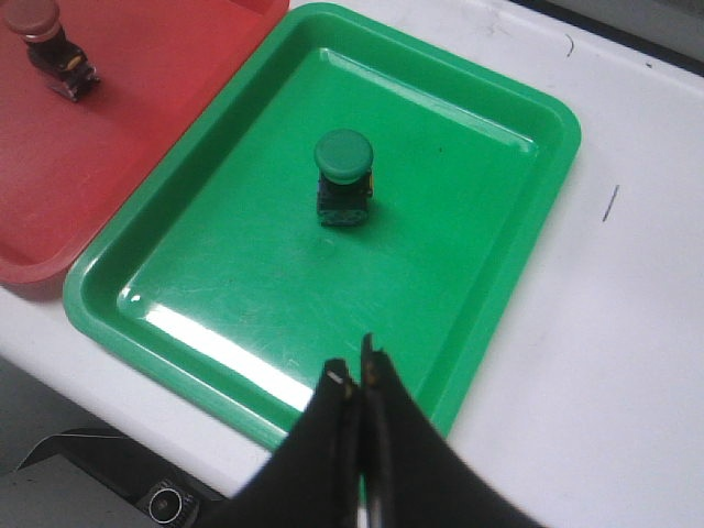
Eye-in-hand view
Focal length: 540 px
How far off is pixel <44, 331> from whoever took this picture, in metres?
Roughly 0.356 m.
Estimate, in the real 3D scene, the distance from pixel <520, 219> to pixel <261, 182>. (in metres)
They're about 0.193 m apart.
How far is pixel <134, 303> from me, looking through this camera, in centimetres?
I'd estimate 36.7 cm.
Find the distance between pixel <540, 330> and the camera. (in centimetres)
It's roughly 37.4 cm from the lens.
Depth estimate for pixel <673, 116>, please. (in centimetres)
It's 46.3 cm away.
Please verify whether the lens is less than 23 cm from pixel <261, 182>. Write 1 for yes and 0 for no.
0
